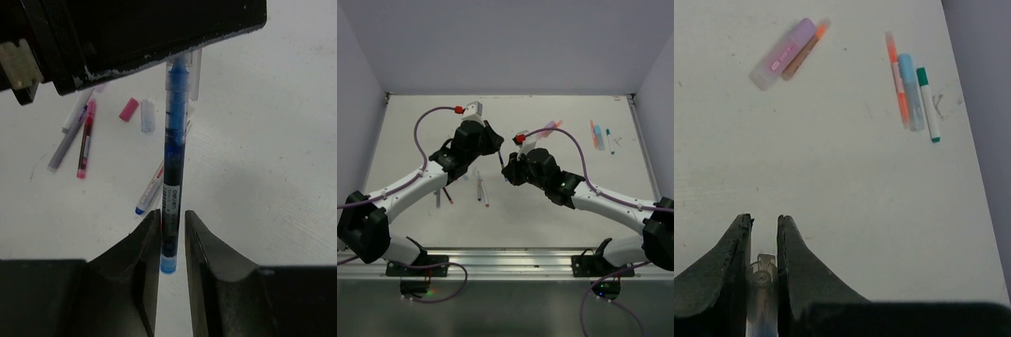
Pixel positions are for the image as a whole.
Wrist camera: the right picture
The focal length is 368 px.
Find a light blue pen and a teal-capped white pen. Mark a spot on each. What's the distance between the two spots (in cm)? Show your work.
Light blue pen: at (909, 89), depth ≈ 54.4 cm
Teal-capped white pen: at (928, 108), depth ≈ 58.0 cm
Offset across the image ≈ 4.7 cm
Depth offset = 58.0 − 54.4 = 3.6 cm
Total distance = √(offset across the image² + depth offset²) = √(4.7² + 3.6²) = 5.9 cm
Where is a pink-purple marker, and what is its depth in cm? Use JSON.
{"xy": [783, 53], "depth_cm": 41.9}
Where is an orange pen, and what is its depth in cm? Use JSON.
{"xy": [896, 75], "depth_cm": 54.8}
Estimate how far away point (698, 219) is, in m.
0.338
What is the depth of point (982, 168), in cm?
69.1
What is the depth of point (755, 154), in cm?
38.7
